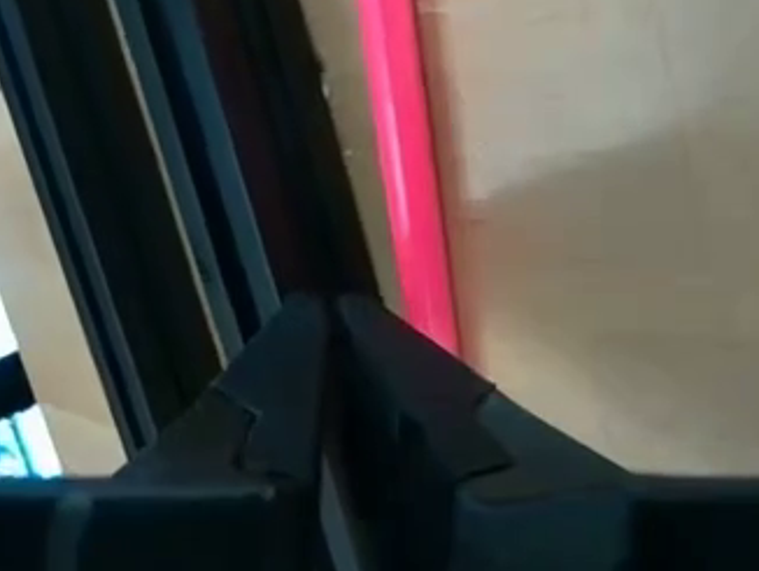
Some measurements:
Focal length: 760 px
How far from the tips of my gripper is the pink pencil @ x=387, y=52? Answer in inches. 1.6
